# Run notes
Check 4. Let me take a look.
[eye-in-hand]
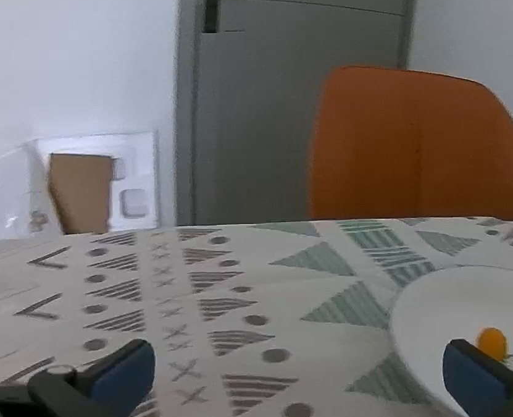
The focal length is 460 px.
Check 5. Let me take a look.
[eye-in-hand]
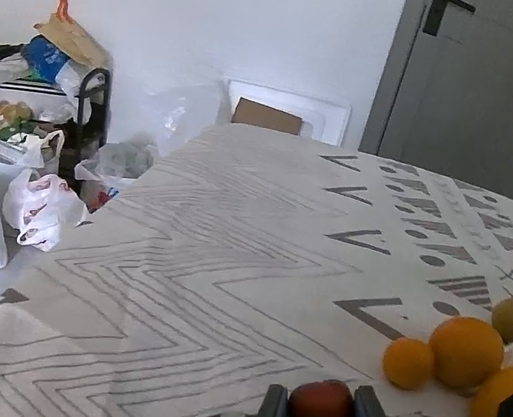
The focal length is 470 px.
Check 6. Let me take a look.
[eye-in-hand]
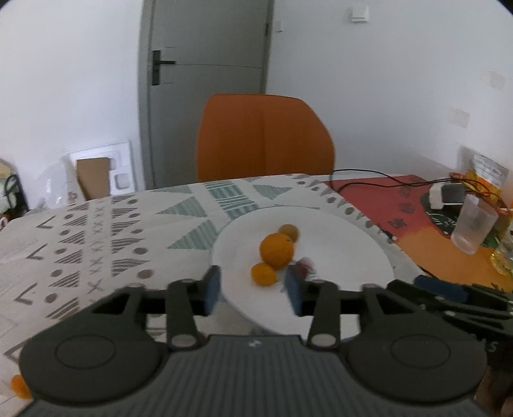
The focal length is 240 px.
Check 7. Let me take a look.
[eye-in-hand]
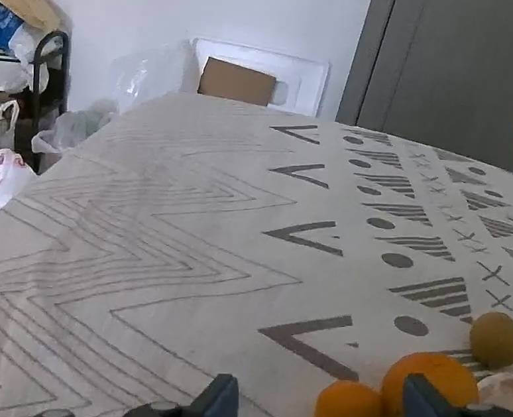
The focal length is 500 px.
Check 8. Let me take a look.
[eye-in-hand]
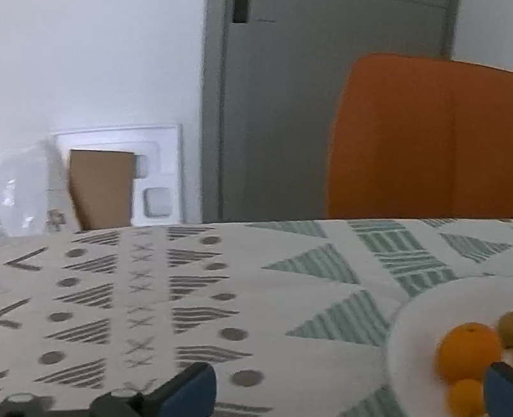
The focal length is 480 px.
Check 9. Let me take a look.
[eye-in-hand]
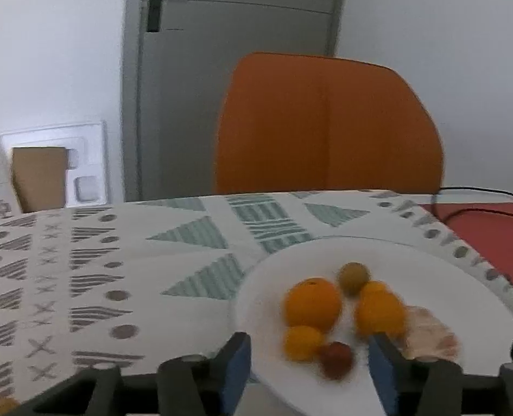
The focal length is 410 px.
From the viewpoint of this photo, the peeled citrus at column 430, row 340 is 0.25 m away.
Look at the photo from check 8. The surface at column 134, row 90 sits 1.54 m from the camera.
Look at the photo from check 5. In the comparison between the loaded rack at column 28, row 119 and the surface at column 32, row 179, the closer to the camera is the surface at column 32, row 179.
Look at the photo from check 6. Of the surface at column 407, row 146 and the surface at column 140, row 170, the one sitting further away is the surface at column 140, row 170.
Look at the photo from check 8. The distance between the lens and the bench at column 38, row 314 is 0.32 m.
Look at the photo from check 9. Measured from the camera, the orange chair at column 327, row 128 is 0.77 m away.
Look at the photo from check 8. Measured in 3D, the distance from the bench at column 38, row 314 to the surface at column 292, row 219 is 1.47 m.
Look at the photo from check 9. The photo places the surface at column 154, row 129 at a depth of 1.58 m.
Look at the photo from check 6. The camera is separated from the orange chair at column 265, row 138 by 0.74 m.
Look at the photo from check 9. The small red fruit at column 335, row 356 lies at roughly 0.23 m from the camera.
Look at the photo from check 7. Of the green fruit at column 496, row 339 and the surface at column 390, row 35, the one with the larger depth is the surface at column 390, row 35.
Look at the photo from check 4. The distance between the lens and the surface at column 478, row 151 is 0.79 m.
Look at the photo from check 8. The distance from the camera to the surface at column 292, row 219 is 1.76 m.
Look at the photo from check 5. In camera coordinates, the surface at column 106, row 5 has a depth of 1.63 m.
